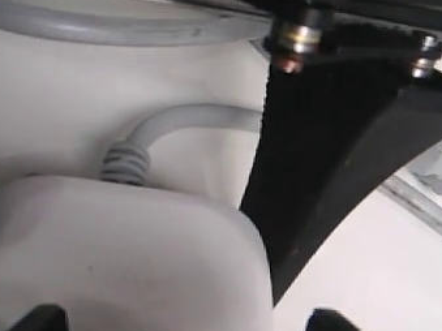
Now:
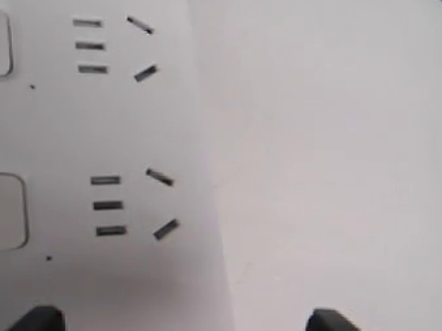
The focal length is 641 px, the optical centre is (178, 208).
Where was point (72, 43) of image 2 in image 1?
out of view
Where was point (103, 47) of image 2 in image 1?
out of view
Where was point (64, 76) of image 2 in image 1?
out of view
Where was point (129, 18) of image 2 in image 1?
out of view
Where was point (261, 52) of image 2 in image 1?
out of view
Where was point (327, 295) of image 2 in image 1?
out of view
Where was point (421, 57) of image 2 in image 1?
out of view
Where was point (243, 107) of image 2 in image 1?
out of view
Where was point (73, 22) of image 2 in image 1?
out of view
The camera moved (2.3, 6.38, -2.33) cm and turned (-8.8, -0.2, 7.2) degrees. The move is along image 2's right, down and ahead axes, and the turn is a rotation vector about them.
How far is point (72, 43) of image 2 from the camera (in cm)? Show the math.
Match in image 1: out of view, so can't triangulate
Depth ≈ 16.3 cm
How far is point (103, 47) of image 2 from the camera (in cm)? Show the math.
Match in image 1: out of view, so can't triangulate
Depth ≈ 16.6 cm
